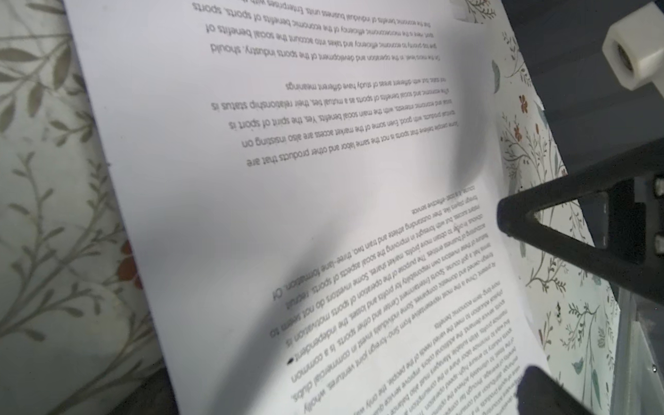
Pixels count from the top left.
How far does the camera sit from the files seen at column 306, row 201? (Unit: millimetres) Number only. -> 136
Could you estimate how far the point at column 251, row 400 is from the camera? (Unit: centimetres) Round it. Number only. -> 11
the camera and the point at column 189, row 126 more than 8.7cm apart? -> yes
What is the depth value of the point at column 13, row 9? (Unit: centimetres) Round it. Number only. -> 9
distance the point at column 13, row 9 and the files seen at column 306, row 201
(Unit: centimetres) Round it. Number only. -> 10
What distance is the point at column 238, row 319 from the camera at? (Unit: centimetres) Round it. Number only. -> 11
